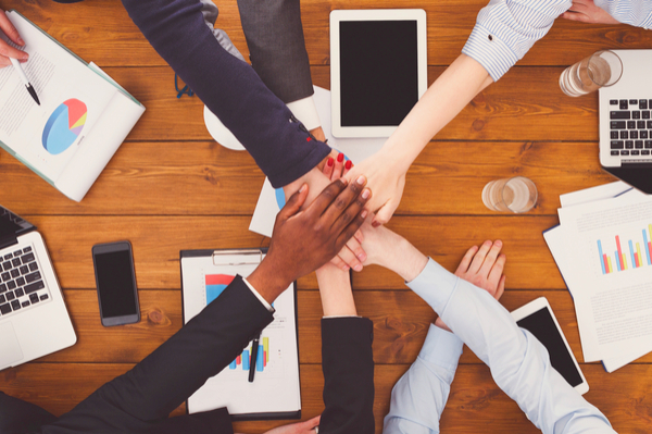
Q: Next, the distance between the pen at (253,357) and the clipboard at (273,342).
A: 4.5 centimeters.
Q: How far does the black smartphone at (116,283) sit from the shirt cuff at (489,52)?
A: 78.6 centimeters.
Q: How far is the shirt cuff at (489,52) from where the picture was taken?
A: 73.9 centimeters.
